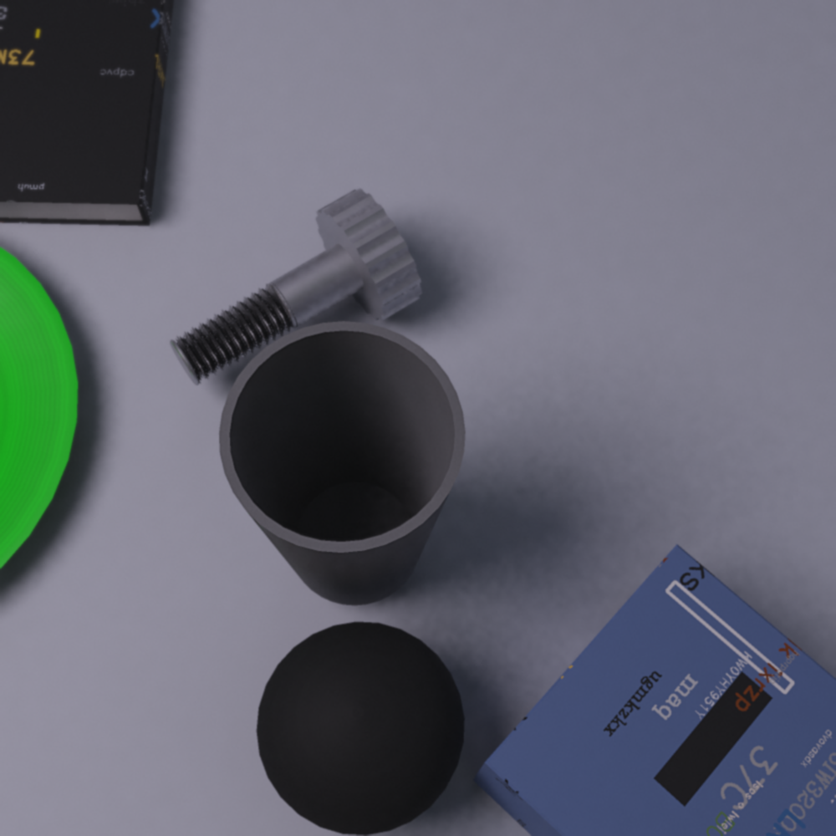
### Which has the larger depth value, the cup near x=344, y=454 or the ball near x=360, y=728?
the cup

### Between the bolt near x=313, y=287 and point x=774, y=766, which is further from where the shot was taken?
the bolt near x=313, y=287

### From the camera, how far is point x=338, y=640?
38 cm

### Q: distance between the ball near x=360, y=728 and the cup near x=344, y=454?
11 cm

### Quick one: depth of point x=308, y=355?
37 cm

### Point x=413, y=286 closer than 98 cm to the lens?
yep

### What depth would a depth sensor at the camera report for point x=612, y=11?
54 cm

